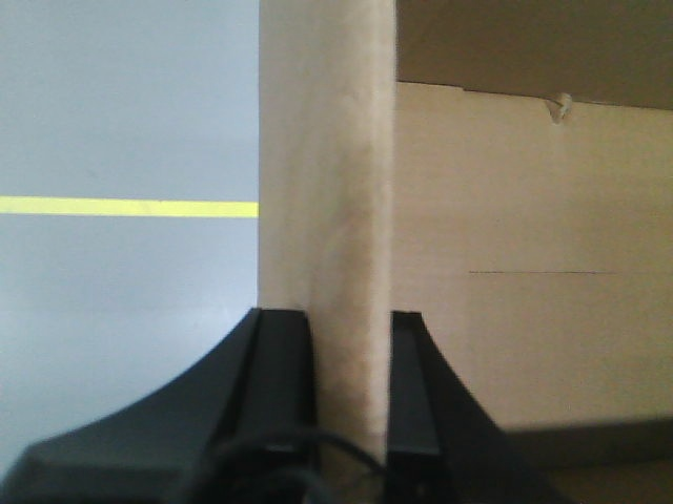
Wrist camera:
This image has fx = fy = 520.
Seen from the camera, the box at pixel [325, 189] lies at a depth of 9 cm.
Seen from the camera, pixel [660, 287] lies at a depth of 36 cm.
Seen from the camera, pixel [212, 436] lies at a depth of 6 cm.
